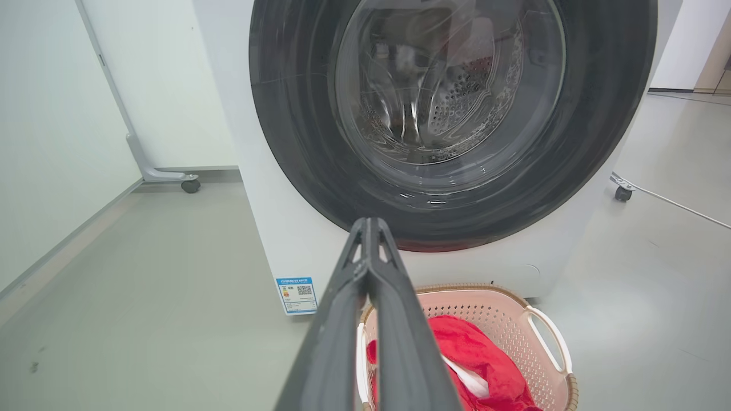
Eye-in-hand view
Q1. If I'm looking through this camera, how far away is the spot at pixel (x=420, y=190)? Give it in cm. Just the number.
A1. 44.1

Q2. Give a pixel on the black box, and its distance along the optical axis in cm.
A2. can't see any black box

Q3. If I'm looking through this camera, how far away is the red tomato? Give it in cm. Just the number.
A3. not in the image

